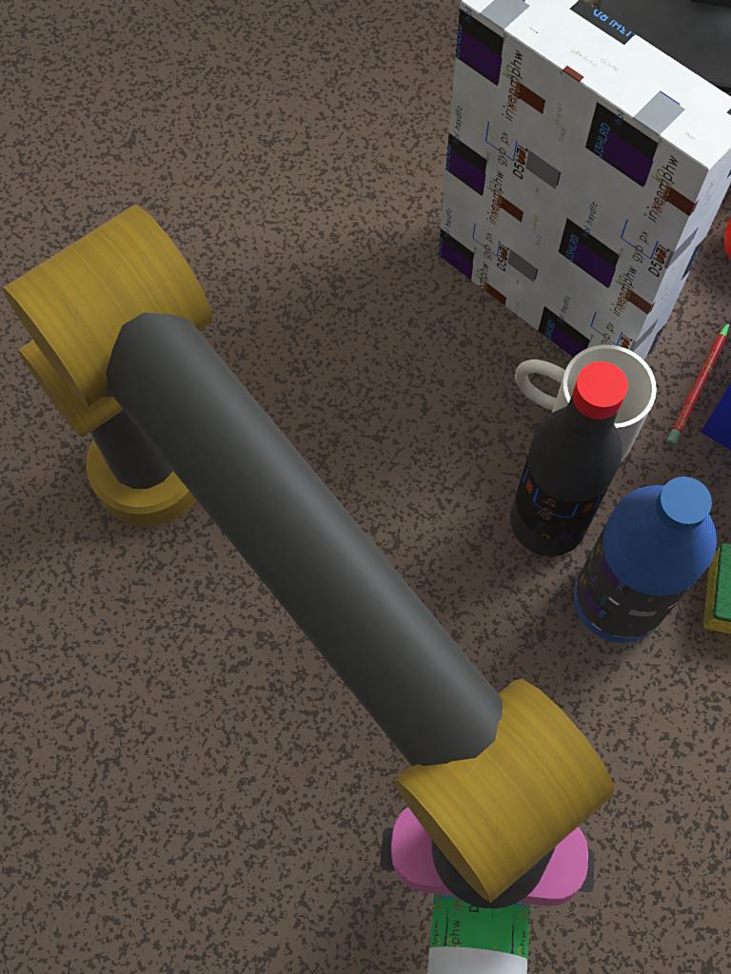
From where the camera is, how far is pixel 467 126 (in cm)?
82.0

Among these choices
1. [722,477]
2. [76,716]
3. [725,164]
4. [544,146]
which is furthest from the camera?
[722,477]

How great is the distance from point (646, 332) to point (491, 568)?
0.213 metres

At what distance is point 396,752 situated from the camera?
0.836 meters

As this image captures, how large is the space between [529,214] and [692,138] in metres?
0.176

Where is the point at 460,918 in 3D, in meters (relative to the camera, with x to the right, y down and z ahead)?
(0.056, 0.253, 0.683)

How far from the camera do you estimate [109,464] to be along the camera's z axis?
0.847m

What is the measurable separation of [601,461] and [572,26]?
10.66 inches

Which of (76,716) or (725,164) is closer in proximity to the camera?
(725,164)

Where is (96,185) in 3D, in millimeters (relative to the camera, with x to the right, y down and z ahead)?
(-236, -265, 1022)

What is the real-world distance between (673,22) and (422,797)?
0.843m

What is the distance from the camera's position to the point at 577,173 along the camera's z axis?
770mm

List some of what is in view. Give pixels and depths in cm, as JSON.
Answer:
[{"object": "bottle", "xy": [570, 464], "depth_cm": 74.7}, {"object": "box", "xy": [579, 170], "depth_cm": 76.6}]

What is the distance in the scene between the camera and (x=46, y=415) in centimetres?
93.9

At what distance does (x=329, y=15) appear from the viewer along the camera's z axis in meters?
1.091

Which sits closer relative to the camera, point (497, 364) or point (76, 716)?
point (76, 716)

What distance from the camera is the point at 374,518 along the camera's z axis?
90.3 cm

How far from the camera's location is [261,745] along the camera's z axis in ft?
2.752
